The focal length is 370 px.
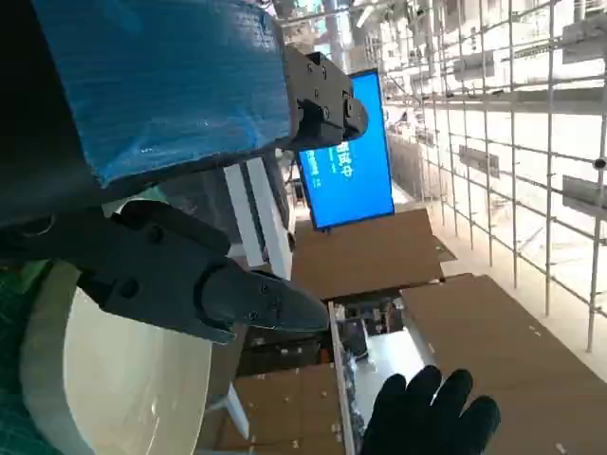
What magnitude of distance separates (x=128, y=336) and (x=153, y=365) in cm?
5.9

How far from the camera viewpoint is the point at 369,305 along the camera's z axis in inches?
145.24

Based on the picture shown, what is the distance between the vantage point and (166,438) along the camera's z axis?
39.5 centimetres

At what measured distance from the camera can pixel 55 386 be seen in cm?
23.0

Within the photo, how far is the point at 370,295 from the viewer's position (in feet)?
12.271

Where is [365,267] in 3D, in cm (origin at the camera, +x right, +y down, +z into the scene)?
(65.9, 39.4, 387.5)

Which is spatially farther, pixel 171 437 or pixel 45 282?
pixel 171 437

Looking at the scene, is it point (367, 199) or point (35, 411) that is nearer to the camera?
point (35, 411)

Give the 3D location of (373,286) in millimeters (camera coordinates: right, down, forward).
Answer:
(720, 577, 3774)

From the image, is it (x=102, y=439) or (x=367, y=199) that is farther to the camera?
(x=367, y=199)

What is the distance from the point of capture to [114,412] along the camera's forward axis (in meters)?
0.334

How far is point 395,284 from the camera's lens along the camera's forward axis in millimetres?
3747

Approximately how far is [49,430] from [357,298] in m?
3.624

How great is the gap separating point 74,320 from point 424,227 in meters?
3.981

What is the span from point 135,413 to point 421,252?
12.394 ft

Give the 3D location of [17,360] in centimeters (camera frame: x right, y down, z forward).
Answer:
(-19.1, 8.8, 24.7)

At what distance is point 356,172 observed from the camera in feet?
4.877

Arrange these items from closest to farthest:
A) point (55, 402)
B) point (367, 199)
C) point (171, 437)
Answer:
point (55, 402)
point (171, 437)
point (367, 199)

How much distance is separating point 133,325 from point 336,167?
1186mm

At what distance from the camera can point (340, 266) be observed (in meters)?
3.920

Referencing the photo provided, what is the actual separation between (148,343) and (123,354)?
0.166 feet

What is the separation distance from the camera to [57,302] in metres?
0.252

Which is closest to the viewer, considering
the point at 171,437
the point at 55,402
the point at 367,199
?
the point at 55,402
